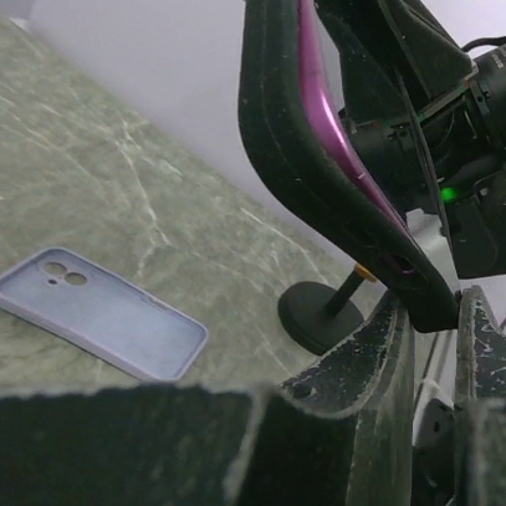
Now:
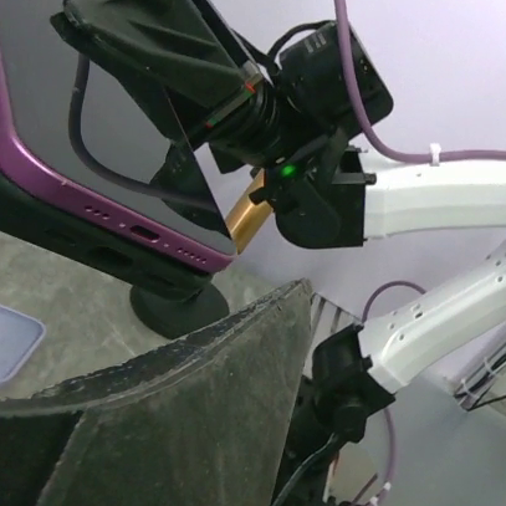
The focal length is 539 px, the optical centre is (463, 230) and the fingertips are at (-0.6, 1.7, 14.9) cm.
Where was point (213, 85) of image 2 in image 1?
[446, 69]
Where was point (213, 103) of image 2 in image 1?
[436, 92]
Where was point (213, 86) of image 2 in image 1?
[446, 70]
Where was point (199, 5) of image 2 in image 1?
out of view
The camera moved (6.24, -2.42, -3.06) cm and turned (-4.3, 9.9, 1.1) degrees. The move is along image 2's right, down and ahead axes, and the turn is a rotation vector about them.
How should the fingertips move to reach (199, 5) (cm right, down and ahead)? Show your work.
Same point in image 1: out of view, so can't triangulate
Depth by eye ≈ 28.6 cm
Right of the camera ≈ -14.2 cm
Down from the camera ≈ -12.1 cm
Offset = (right, down, depth) - fingertips = (-14.2, -12.1, 28.6) - (-0.6, 1.7, 14.9) = (-13.6, -13.8, 13.7) cm
Would closing now pinch that exact spot? no
